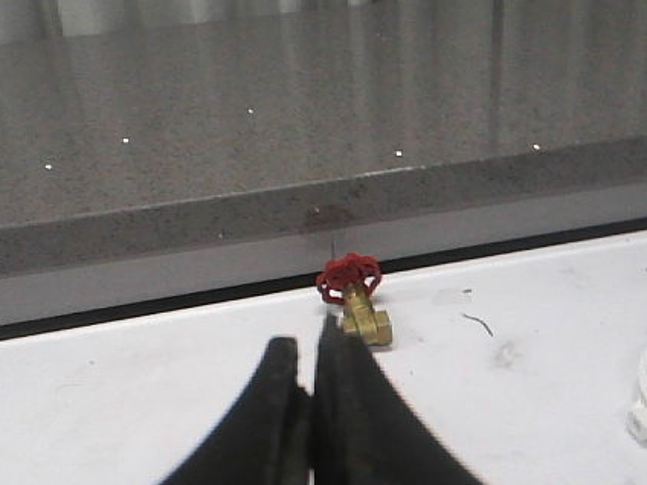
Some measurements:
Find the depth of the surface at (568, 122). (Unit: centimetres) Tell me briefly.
Close to 64.7 centimetres.
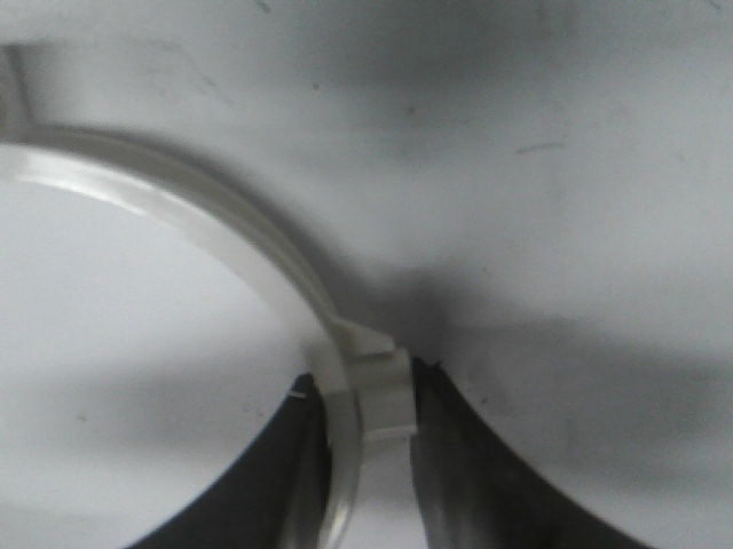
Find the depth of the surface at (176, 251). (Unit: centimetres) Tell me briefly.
Close to 11.6 centimetres.
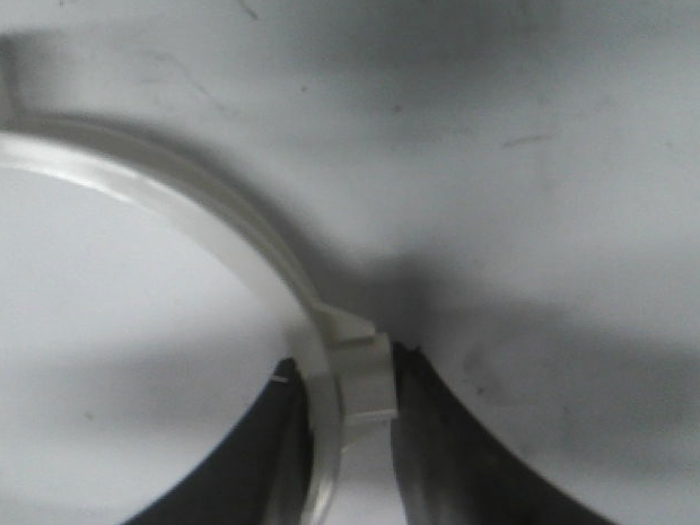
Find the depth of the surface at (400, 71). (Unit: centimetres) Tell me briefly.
Close to 10.9 centimetres.
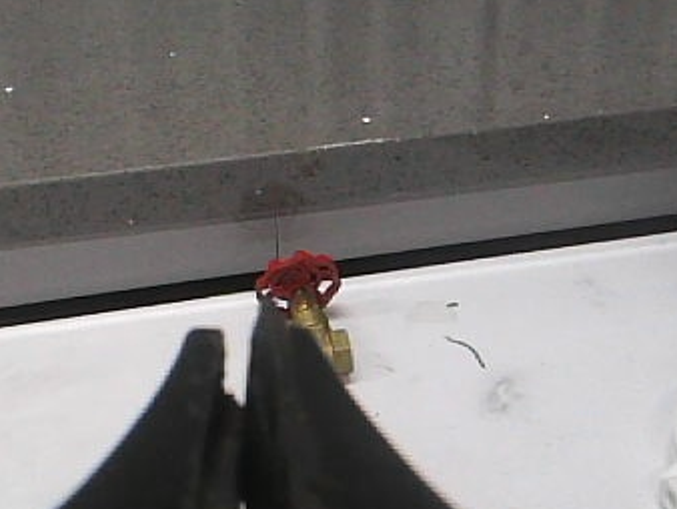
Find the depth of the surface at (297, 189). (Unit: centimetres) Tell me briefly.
Close to 60.0 centimetres.
